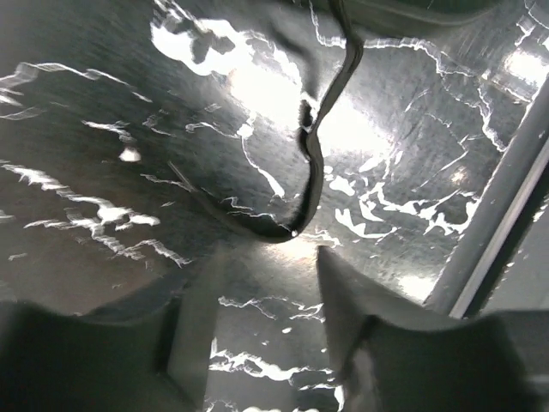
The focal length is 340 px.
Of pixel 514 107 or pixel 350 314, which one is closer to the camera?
pixel 350 314

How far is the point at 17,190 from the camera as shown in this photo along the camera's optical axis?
15.6 cm

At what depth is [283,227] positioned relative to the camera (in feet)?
0.605

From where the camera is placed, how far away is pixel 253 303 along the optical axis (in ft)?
0.635

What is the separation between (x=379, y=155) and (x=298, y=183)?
0.155ft

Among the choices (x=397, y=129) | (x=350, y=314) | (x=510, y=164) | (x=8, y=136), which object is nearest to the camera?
(x=350, y=314)

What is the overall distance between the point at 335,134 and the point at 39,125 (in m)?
0.141

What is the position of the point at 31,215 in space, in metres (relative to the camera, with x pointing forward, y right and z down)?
(0.159, -0.118, 0.003)

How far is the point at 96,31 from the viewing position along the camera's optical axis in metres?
0.145

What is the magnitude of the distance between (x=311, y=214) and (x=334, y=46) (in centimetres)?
8.5

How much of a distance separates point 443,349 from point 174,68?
0.154 meters

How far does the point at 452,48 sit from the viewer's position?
17.5cm

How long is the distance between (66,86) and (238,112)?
77mm

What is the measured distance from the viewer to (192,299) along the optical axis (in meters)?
0.091

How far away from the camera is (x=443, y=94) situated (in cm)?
18.1

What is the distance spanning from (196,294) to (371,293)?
4.9 centimetres

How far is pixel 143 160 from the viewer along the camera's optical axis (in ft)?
0.533

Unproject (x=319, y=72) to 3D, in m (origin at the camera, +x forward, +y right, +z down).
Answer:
(0.166, 0.022, -0.068)

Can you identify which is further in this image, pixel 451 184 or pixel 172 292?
pixel 451 184

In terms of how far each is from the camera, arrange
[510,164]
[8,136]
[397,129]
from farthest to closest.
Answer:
[510,164] > [397,129] > [8,136]

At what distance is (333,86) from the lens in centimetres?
16.9

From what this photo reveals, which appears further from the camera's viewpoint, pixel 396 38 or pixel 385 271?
pixel 385 271

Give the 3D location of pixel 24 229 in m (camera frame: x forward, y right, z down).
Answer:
(0.161, -0.122, 0.010)
